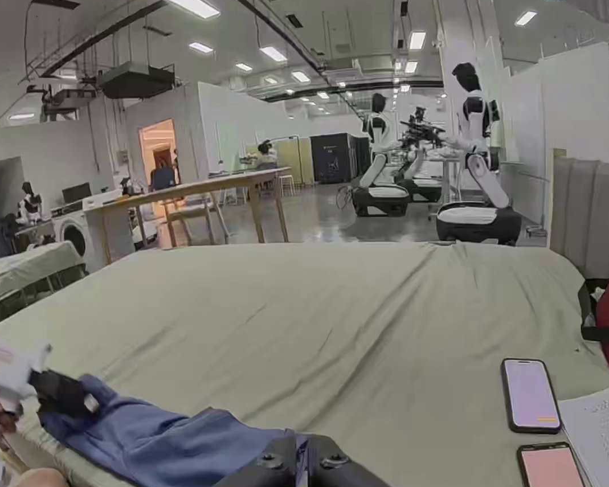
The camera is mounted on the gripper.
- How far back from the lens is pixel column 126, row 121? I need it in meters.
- 7.32 m
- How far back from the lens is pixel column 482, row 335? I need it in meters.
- 0.53 m
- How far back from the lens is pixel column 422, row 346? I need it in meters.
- 0.53 m
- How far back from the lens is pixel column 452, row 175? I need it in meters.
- 4.67 m
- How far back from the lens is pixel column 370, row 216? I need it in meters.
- 4.17 m
